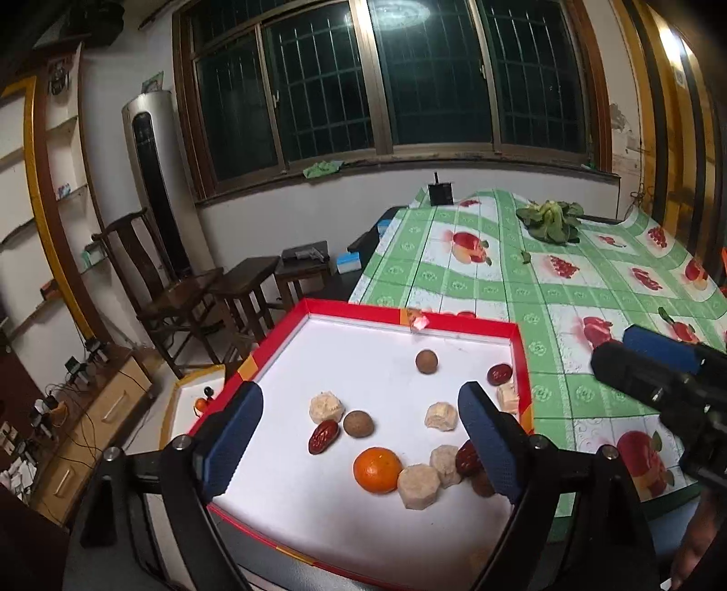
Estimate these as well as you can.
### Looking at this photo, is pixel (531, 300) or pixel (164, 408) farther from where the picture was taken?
pixel (164, 408)

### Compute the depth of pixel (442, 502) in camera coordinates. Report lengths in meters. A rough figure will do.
0.15

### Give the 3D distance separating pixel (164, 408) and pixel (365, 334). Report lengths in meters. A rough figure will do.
1.51

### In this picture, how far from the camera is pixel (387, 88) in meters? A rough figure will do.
1.19

